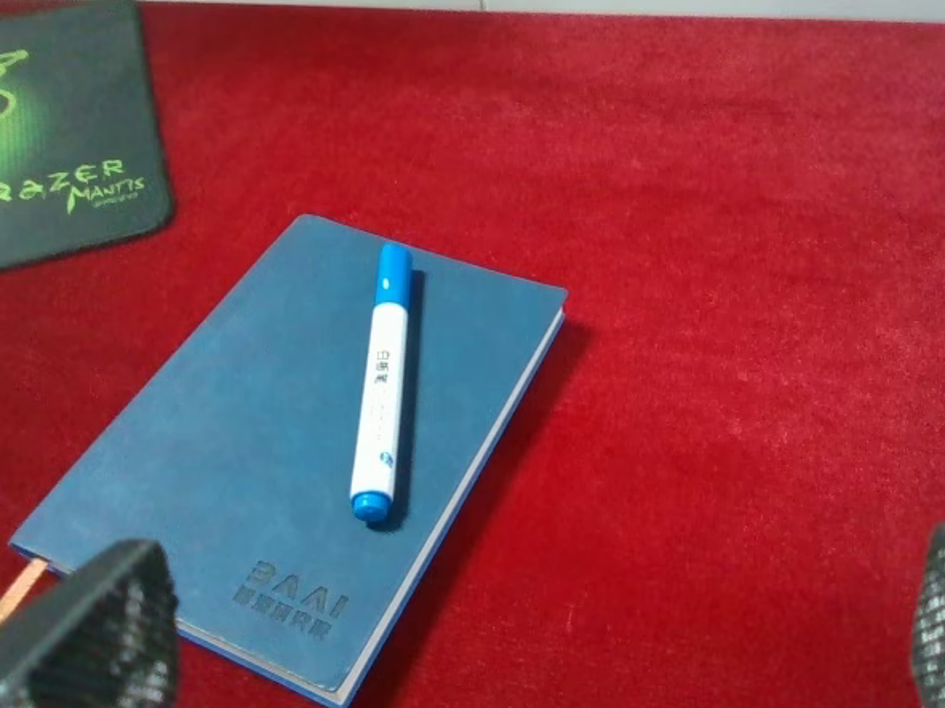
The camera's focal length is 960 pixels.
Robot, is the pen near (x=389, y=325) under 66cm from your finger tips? Yes
